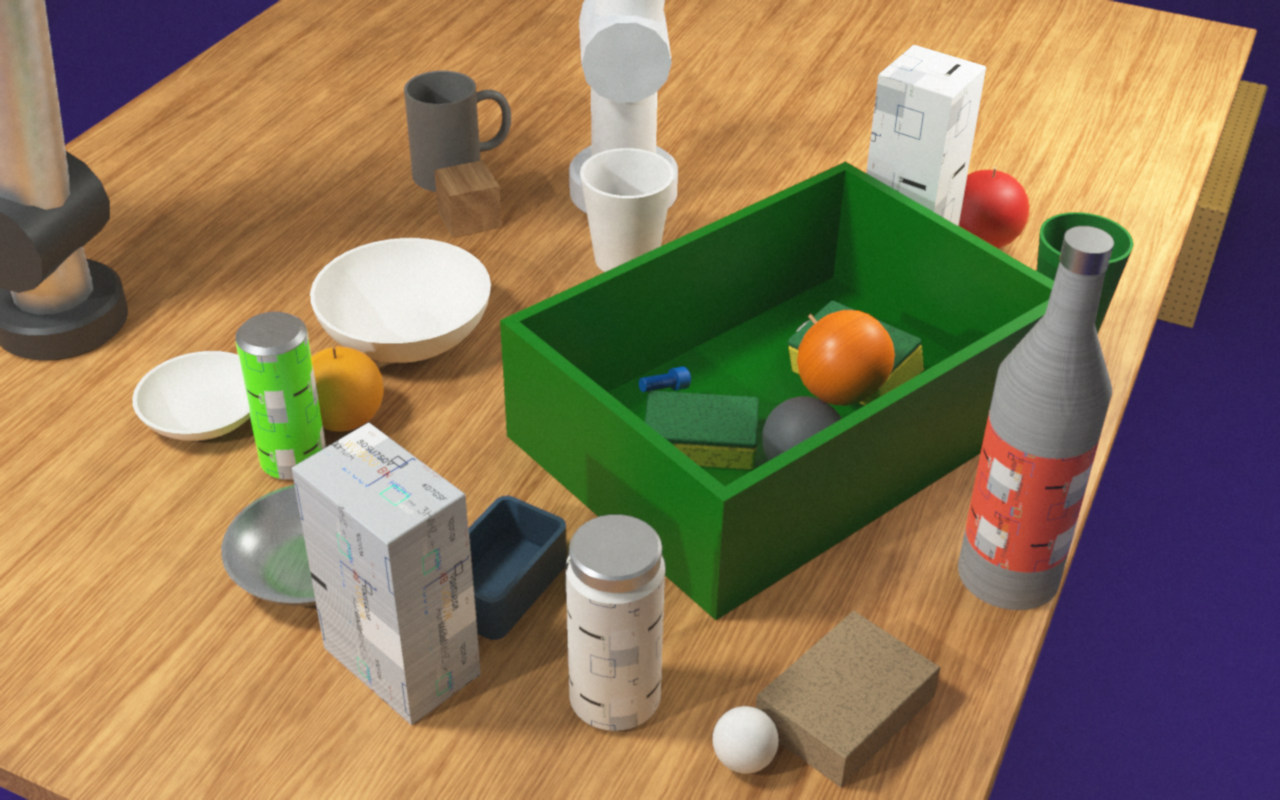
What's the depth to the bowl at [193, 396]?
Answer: The bowl at [193, 396] appears at a camera distance of 129 centimetres.
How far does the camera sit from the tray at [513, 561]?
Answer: The tray at [513, 561] sits 115 centimetres from the camera.
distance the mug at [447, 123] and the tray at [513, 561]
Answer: In the real scene, the mug at [447, 123] and the tray at [513, 561] are separated by 53 centimetres, point to point.
